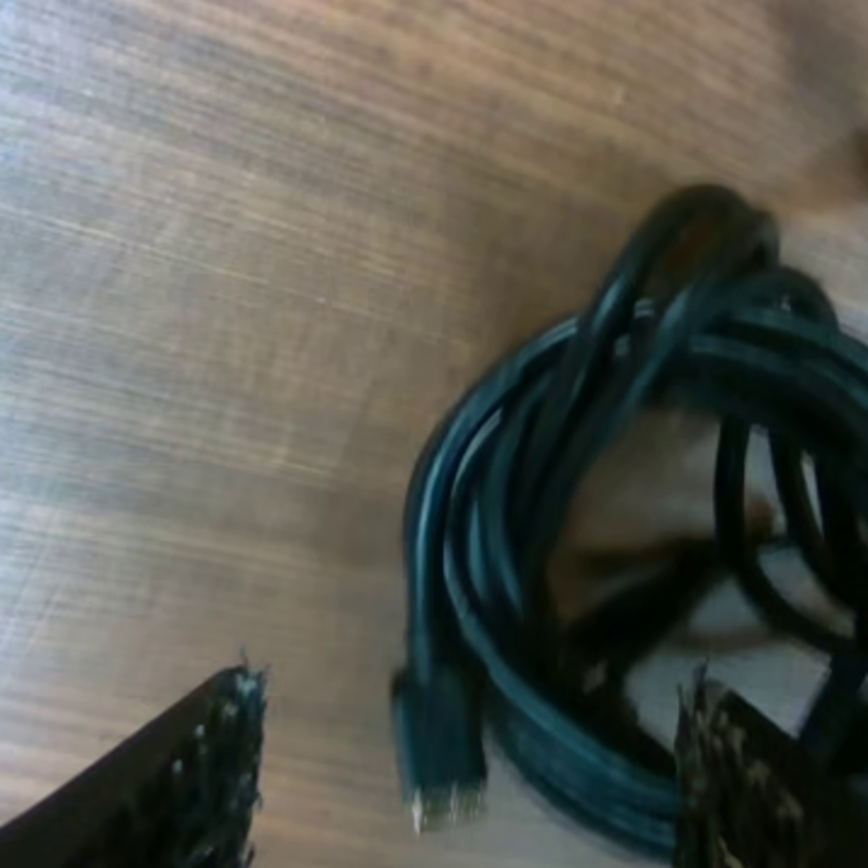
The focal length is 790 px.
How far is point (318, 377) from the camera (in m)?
0.142
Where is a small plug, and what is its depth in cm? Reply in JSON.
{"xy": [440, 750], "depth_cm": 13.4}
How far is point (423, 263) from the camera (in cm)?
14.0
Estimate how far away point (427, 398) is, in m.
0.148
